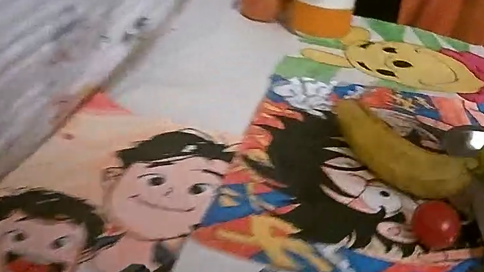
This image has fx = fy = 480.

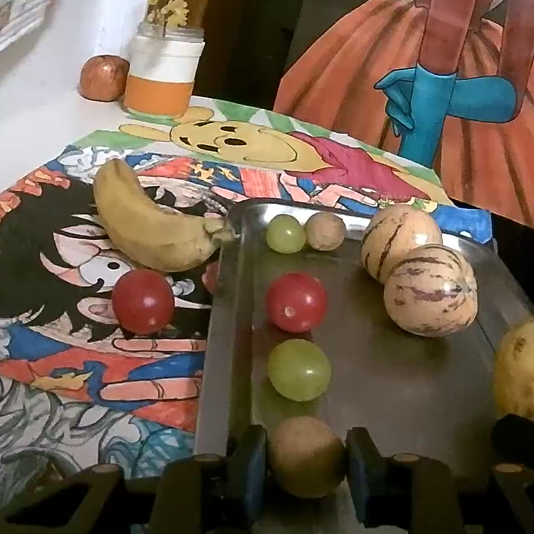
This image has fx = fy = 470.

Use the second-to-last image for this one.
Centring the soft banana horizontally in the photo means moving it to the left.
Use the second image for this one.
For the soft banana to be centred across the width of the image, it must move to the right.
